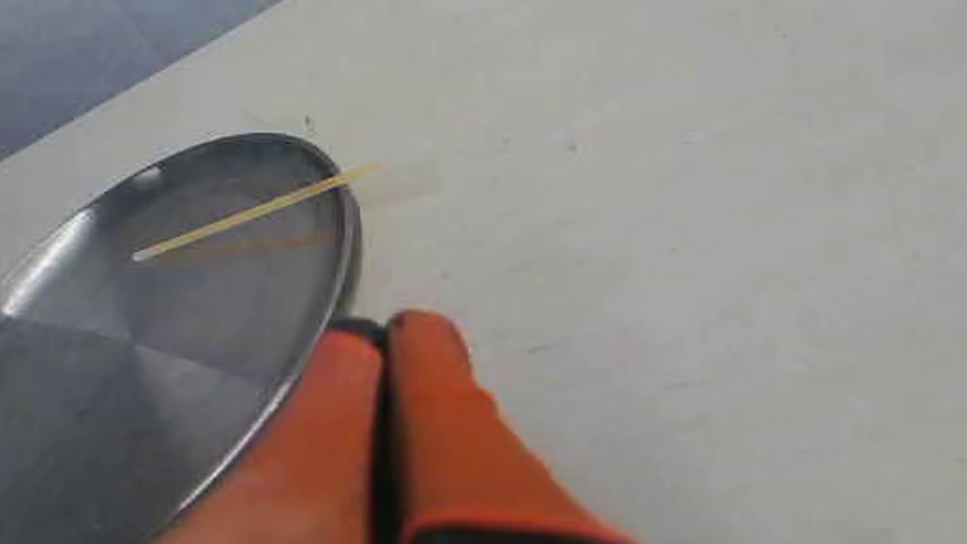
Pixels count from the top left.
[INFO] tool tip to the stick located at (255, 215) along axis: 34.2 cm
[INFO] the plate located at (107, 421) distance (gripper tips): 34.4 cm
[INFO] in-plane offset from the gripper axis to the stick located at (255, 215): left 6.6 cm, down 13.7 cm
